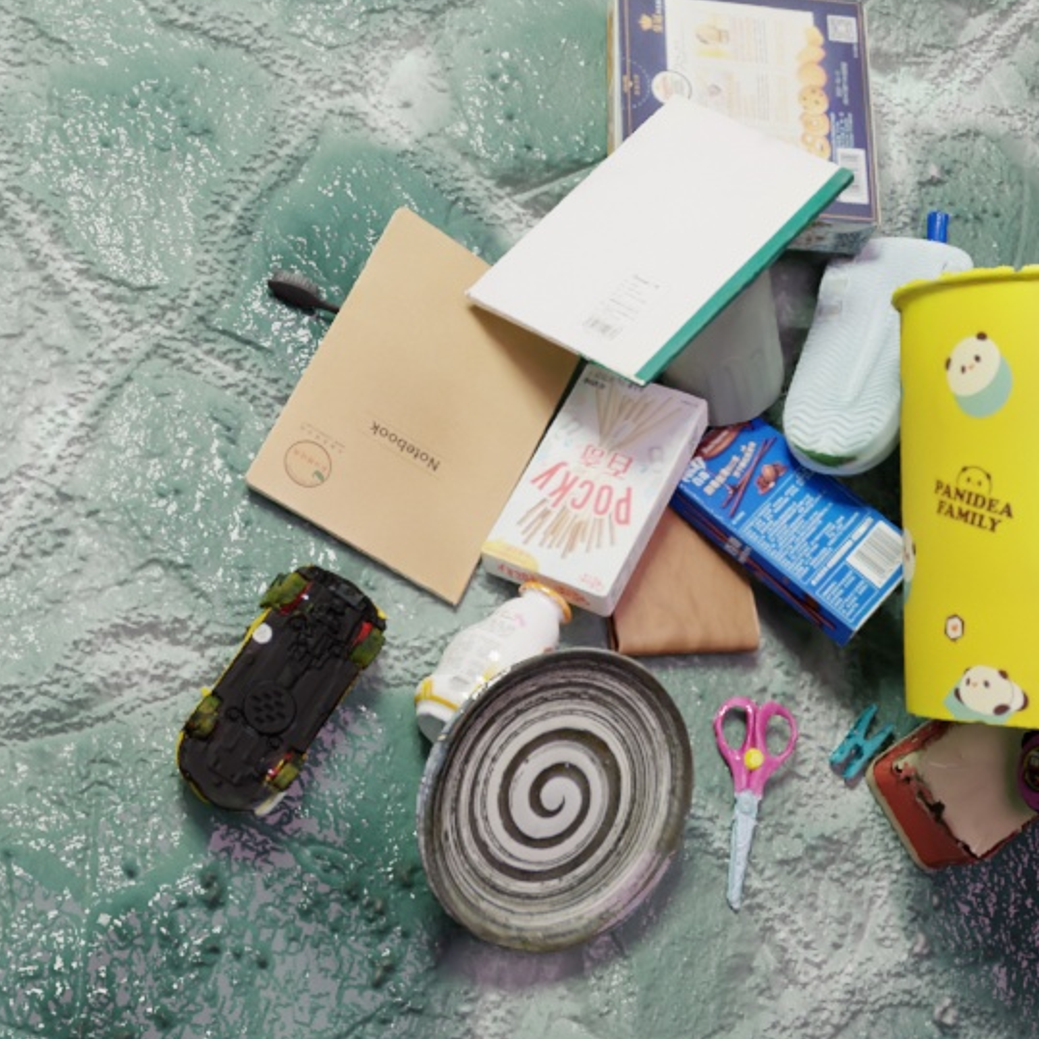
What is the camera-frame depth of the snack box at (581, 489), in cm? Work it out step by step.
Edge pixels: (660, 384), (555, 589)
Real size across the view: about 14.3 cm
Size in the image = sqrt((660 - 555)^2 + (589 - 384)^2) = 230 px
Focal length: about 1770 px
Depth = focal length * real size / size in the image = 1770 * 14.3 / 230 = 110.0 cm
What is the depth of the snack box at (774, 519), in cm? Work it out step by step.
Edge pixels: (696, 449), (885, 600)
Real size across the view: about 15.6 cm
Size in the image = sqrt((885 - 696)^2 + (600 - 449)^2) = 242 px
Depth = focal length * real size / size in the image = 1770 * 15.6 / 242 = 114.1 cm
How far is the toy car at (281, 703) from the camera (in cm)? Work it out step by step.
Edge pixels: (349, 581), (206, 802)
Real size across the view: about 14.6 cm
Size in the image = sqrt((349 - 206)^2 + (802 - 581)^2) = 263 px
Depth = focal length * real size / size in the image = 1770 * 14.6 / 263 = 98.3 cm
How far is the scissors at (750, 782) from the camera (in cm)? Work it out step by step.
Edge pixels: (722, 704), (738, 908)
Real size across the view: about 12.9 cm
Size in the image = sqrt((738 - 722)^2 + (908 - 704)^2) = 205 px
Depth = focal length * real size / size in the image = 1770 * 12.9 / 205 = 111.4 cm
